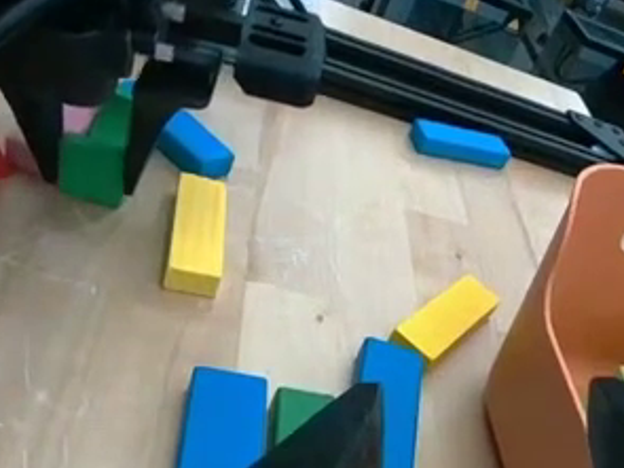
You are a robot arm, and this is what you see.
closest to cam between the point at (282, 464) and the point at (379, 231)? The point at (282, 464).
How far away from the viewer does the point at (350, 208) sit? 41.7 centimeters.
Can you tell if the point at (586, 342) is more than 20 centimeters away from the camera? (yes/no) Yes.
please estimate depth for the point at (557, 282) 32.2 centimeters.
